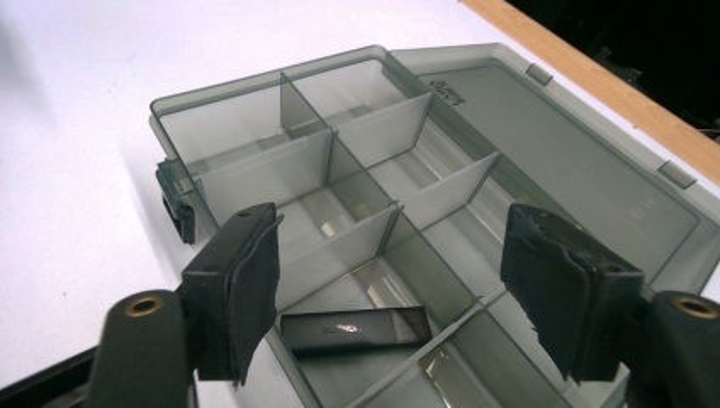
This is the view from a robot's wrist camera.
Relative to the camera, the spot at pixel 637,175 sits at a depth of 24.6 cm.
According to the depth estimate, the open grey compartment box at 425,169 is 21.9 cm from the camera.
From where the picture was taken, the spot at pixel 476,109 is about 25.6 cm away.
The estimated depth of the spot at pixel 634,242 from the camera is 21.2 cm.
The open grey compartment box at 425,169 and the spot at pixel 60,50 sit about 24.1 cm from each other.
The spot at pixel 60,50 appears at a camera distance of 23.1 cm.
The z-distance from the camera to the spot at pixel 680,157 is 30.0 cm.
